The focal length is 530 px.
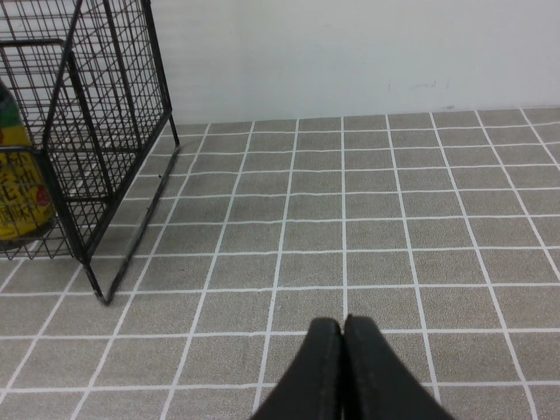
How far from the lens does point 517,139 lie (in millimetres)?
488

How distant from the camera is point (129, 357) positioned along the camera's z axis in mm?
321

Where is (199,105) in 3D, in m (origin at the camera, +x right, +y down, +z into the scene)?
(-0.086, -0.111, 0.577)

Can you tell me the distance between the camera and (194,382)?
0.299m

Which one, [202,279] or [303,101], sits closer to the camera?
[202,279]

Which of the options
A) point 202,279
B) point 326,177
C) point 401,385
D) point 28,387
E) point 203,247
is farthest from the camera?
point 326,177

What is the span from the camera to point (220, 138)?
55.5cm

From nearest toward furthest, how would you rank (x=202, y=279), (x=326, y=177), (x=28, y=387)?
(x=28, y=387) → (x=202, y=279) → (x=326, y=177)

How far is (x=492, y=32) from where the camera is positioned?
508 mm

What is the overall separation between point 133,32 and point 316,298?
12.04 inches

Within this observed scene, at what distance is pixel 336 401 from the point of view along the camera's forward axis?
82 mm

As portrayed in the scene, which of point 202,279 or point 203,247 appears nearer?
point 202,279

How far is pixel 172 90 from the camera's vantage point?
0.568 meters

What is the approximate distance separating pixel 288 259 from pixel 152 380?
0.123 meters

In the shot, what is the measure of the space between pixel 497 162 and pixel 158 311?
311 millimetres

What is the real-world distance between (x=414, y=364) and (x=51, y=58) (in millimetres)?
446

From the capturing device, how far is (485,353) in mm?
290

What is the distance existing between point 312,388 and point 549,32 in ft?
1.744

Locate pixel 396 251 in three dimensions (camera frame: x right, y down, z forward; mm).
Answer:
(84, 30, 373)

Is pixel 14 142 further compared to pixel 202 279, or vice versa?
pixel 202 279

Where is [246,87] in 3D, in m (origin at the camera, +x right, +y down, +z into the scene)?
(-0.035, -0.128, 0.560)

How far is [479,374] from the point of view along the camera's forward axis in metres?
0.279

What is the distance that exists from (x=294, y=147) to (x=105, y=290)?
23.0cm
